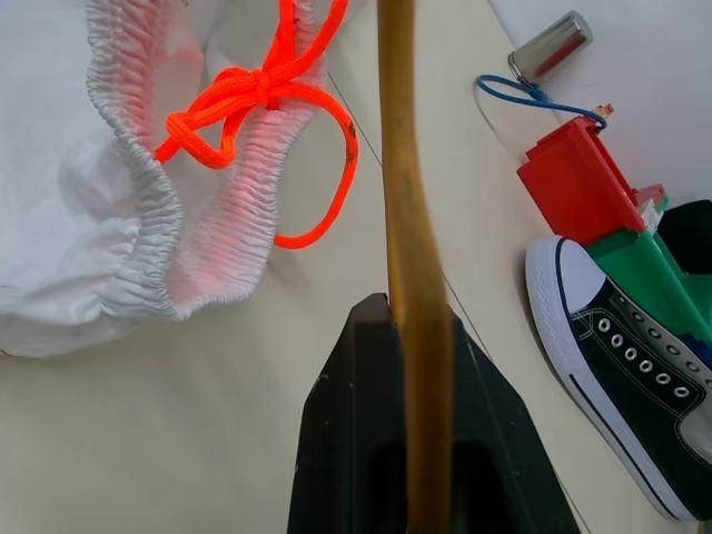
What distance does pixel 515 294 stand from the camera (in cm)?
34.9

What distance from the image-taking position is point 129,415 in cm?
16.0

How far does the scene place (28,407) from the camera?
0.467 ft

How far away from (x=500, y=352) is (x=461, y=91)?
25.3cm

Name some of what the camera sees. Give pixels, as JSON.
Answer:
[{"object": "hanger wire", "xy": [406, 224]}]

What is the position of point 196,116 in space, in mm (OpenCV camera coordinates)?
(-37, -37, 105)

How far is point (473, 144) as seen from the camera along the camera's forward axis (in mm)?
396

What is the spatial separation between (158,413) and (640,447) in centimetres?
35.9

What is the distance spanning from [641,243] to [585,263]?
3.29 inches

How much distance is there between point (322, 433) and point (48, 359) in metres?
0.132

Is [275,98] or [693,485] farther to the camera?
[693,485]

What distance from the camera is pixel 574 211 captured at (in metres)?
0.411

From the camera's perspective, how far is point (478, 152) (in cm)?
39.6

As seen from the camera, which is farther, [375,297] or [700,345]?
[700,345]

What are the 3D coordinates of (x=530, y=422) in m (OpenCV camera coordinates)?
(0.026, 0.023, 0.064)

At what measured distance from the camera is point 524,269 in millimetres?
371

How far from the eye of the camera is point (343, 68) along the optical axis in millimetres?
303

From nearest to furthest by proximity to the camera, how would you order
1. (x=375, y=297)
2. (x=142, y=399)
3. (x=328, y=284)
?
(x=375, y=297) < (x=142, y=399) < (x=328, y=284)
